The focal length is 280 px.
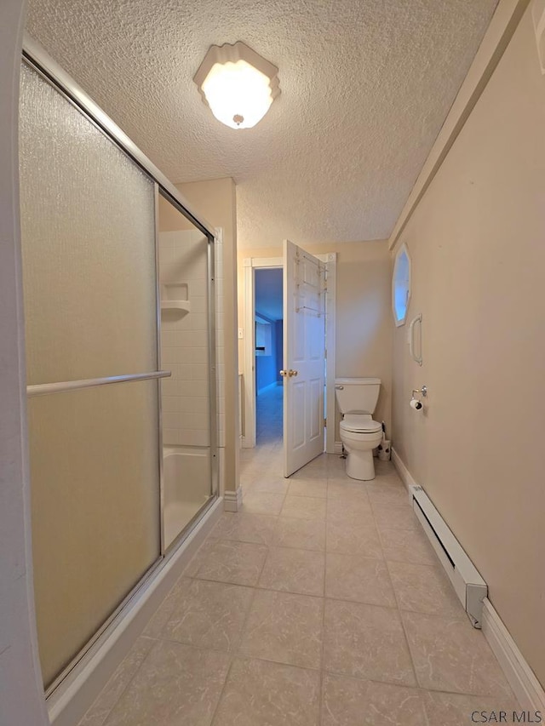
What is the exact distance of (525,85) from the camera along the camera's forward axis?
0.81 metres

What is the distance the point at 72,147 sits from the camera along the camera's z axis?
836 millimetres

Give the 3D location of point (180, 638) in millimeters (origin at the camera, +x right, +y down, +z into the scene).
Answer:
(-330, 995, 995)

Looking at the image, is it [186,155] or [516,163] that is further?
[186,155]

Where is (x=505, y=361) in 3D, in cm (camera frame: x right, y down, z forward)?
(77, -1, 91)

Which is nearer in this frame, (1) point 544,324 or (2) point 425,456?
(1) point 544,324

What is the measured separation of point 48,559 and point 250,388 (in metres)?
2.33

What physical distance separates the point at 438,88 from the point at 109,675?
2474 millimetres

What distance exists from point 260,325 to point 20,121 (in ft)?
23.9

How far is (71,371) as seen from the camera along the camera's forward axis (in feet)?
2.72

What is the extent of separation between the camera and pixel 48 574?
75 centimetres

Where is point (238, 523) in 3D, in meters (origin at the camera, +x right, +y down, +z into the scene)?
(-0.21, 0.99, 1.69)

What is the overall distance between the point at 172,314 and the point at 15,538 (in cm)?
155

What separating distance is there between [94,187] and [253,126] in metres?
0.84

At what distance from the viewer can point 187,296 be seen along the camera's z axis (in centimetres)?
183

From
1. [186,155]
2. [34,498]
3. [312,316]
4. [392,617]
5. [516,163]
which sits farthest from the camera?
[312,316]

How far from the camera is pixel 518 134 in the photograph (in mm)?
848

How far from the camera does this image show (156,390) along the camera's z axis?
1232 mm

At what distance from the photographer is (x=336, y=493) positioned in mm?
2064

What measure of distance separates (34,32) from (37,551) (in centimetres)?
170

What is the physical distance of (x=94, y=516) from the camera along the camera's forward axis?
0.90 metres

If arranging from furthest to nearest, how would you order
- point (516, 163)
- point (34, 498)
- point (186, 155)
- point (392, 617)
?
point (186, 155) > point (392, 617) > point (516, 163) > point (34, 498)

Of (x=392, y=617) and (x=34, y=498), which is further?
(x=392, y=617)
